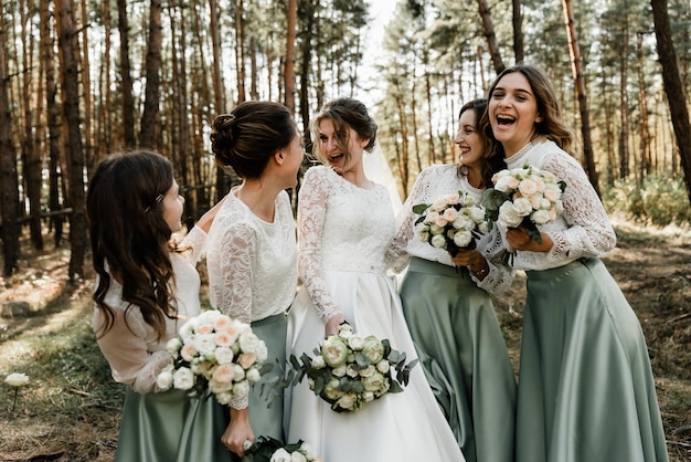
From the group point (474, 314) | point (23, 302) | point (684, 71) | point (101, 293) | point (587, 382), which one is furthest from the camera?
point (684, 71)

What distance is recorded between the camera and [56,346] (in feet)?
22.9

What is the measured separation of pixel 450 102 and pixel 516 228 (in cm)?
3560

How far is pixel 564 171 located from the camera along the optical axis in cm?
337

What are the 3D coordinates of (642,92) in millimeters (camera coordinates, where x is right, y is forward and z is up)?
(16117, 32281, 7505)

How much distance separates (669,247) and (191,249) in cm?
1238

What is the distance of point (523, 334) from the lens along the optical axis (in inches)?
145

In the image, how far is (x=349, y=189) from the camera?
365cm

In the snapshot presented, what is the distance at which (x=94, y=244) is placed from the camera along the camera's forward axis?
2559mm

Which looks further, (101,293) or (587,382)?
(587,382)

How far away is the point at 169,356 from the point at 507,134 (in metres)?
2.27

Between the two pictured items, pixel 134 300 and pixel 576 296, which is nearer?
pixel 134 300

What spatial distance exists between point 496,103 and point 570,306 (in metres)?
1.27

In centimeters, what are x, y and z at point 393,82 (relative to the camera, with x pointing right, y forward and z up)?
(275, 3406, 849)

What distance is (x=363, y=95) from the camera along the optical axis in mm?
34156

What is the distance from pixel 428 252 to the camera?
3.91 metres

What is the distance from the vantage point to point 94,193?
2.58 metres

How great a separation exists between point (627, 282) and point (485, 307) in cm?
707

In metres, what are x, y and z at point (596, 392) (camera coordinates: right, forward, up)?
(1.36, 3.22, -0.87)

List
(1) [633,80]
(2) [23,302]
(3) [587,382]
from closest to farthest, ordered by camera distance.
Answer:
(3) [587,382] < (2) [23,302] < (1) [633,80]

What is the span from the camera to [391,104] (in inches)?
1432

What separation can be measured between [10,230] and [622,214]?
17054 millimetres
